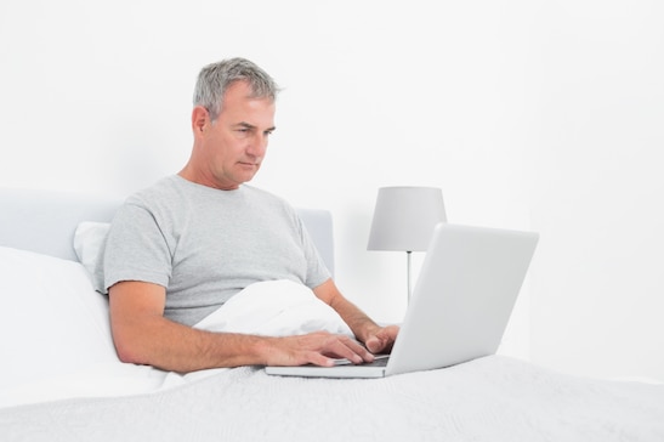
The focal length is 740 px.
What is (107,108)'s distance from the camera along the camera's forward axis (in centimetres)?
213

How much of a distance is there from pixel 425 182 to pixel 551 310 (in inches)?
40.6

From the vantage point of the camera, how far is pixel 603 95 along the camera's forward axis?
3730 millimetres

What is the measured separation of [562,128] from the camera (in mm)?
3782

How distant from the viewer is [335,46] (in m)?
2.96

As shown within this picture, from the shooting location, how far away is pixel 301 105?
2790 millimetres

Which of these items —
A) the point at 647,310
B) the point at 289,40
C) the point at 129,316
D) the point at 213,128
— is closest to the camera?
the point at 129,316

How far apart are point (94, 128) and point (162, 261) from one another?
25.1 inches

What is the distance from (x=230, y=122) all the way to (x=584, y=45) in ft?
8.20

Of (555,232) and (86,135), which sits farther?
(555,232)

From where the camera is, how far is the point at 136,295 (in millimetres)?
1547

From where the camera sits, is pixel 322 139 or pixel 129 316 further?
pixel 322 139

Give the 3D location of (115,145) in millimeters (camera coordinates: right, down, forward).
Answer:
(-626, -220, 2142)

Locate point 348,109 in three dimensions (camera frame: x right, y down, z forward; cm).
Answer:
(7, -44, 298)

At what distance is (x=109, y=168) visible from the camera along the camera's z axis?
2.13m

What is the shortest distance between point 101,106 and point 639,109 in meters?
2.66

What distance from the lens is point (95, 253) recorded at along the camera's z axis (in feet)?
5.67

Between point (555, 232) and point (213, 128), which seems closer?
point (213, 128)

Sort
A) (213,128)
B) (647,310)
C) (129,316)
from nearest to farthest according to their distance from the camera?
(129,316) < (213,128) < (647,310)

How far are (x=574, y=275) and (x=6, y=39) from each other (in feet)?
9.23

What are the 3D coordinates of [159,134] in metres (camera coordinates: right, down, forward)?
(-0.53, -0.27, 2.27)

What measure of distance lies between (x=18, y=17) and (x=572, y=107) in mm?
2740

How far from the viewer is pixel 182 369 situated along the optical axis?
4.79 ft
